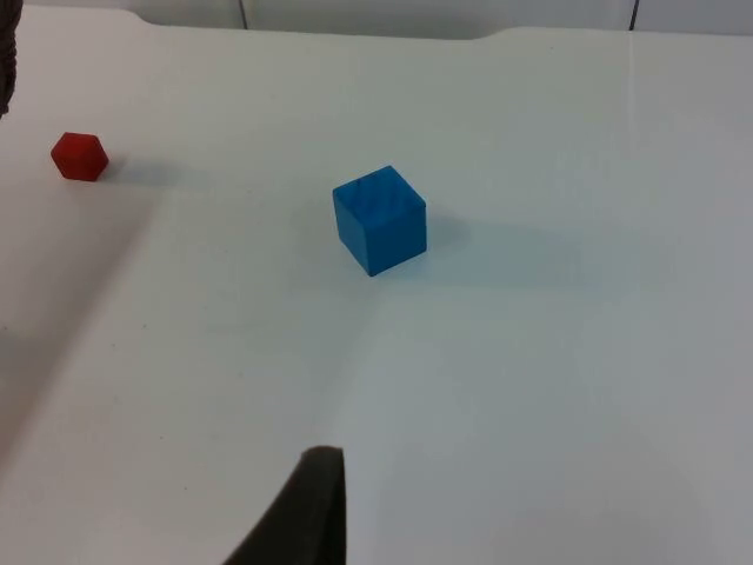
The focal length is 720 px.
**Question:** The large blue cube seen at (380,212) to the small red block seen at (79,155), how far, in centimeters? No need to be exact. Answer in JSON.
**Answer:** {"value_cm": 26}

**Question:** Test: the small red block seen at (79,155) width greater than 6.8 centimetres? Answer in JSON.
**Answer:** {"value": false}

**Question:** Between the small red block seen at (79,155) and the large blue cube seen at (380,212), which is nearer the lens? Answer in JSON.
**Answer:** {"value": "large blue cube"}

